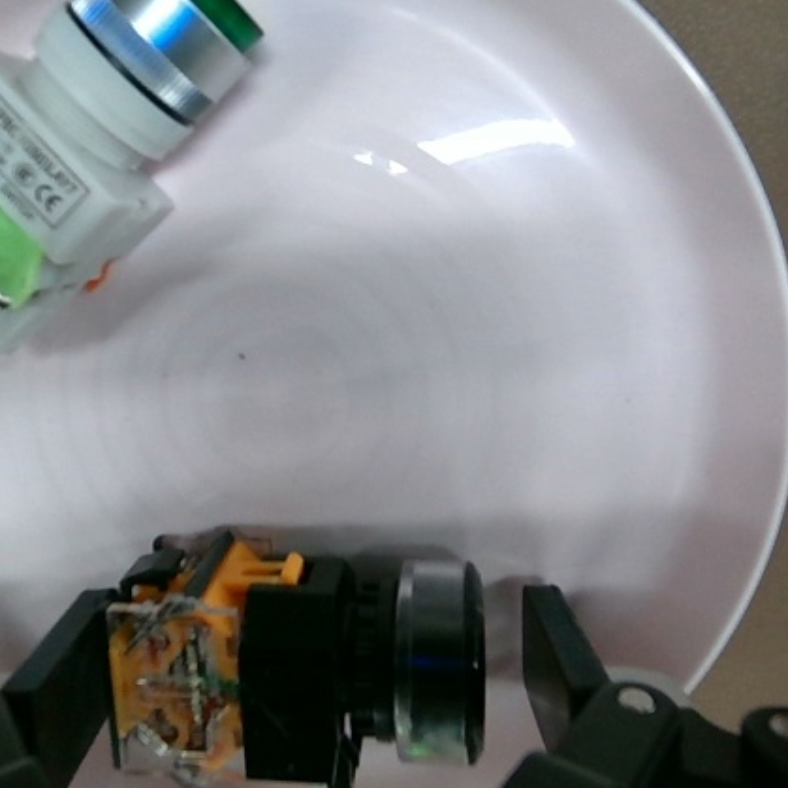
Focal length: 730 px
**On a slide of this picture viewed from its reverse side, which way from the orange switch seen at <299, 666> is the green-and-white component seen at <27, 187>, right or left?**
right

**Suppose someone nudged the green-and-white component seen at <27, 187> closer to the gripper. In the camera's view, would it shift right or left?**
right

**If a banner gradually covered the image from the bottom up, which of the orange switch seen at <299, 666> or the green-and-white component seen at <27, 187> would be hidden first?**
the orange switch

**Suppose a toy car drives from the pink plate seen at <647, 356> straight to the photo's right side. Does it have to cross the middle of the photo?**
no

